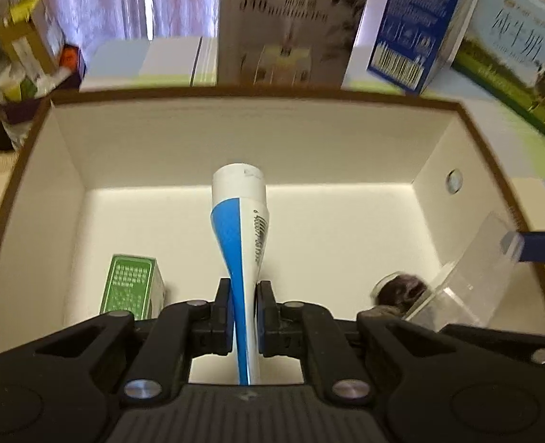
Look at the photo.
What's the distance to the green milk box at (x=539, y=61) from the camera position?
41.9 cm

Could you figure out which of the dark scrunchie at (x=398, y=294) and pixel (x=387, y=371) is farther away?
the dark scrunchie at (x=398, y=294)

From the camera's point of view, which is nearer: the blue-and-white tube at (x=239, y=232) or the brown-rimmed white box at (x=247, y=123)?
the blue-and-white tube

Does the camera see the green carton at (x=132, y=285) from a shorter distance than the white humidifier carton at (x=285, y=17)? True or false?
true

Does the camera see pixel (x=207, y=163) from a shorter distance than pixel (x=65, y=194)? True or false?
false

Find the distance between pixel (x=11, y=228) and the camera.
16.9 cm

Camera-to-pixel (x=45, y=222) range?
21.6 cm

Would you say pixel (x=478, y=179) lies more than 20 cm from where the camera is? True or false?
true

